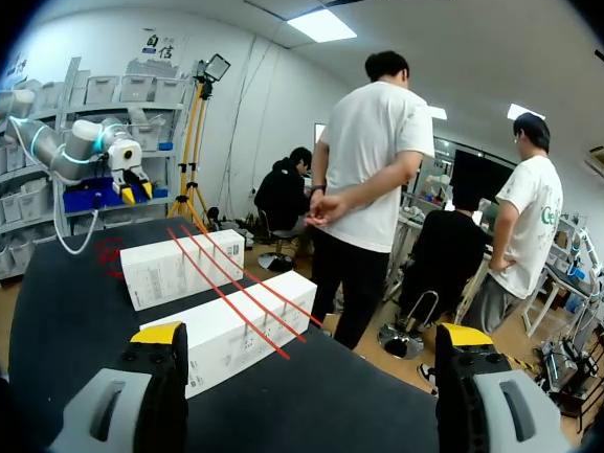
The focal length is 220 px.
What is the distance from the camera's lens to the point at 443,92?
8.066 ft

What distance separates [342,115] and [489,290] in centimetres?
102.2

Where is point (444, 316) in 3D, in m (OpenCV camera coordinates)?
(1.332, 0.845, 1.634)

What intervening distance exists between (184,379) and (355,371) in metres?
0.33

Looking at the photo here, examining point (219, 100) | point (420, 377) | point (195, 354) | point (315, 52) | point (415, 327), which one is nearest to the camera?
point (195, 354)

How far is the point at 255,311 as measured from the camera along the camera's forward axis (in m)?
0.28

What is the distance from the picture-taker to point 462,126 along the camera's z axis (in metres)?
3.45

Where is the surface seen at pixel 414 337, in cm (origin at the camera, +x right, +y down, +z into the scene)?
(81.3, 81.2, 131.6)

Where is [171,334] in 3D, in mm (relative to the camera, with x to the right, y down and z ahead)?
(-62, 50, 81)

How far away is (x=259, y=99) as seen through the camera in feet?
8.52

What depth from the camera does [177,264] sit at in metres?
0.38

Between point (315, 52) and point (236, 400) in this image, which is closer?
point (236, 400)

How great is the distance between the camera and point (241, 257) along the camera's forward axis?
0.50m

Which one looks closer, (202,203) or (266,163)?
(202,203)

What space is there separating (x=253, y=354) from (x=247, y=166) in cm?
288.0

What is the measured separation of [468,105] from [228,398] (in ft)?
13.81

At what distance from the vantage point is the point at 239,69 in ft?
7.22

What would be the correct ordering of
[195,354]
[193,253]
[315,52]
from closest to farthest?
[195,354] < [193,253] < [315,52]

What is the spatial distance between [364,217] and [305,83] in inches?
126.36

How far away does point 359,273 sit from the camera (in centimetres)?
82.1

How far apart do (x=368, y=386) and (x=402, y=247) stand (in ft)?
5.45

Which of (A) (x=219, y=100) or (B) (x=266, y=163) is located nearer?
(A) (x=219, y=100)

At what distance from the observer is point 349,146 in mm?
756
